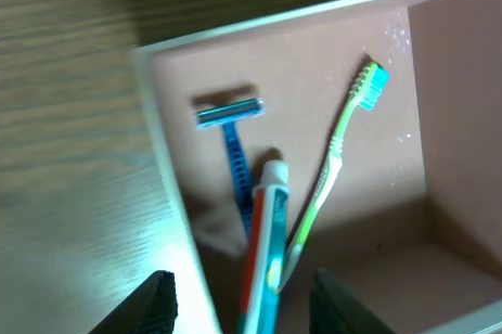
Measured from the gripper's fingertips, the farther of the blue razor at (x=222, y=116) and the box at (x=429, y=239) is the box.
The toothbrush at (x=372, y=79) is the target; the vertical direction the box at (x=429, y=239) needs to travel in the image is up.
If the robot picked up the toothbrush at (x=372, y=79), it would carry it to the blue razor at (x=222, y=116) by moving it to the left in the frame.
